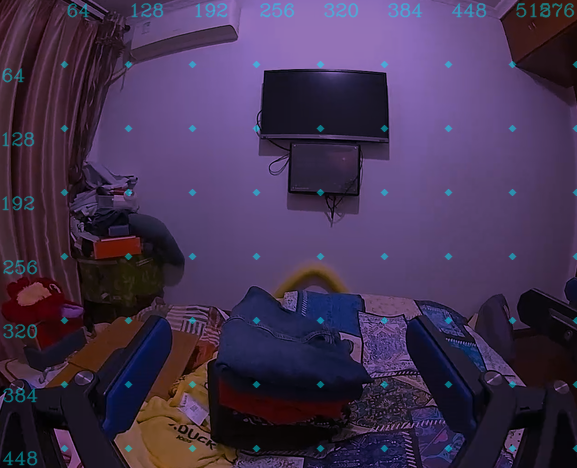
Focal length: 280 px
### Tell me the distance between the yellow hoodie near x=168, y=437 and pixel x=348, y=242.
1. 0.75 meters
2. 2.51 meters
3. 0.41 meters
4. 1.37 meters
4

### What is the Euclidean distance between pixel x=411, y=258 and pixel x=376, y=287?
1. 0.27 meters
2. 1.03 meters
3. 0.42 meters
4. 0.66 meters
1

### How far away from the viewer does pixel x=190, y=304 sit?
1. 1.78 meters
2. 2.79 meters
1

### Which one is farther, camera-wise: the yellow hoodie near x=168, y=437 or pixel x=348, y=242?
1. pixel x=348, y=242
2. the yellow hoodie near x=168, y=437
1

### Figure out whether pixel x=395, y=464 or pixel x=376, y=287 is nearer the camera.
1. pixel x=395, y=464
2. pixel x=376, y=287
1

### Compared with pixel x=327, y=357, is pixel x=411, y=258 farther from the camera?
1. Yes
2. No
1

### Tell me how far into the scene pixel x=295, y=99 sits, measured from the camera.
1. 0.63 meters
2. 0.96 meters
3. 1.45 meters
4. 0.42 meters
3

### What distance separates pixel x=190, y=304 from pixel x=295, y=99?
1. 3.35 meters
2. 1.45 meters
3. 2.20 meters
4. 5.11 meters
2

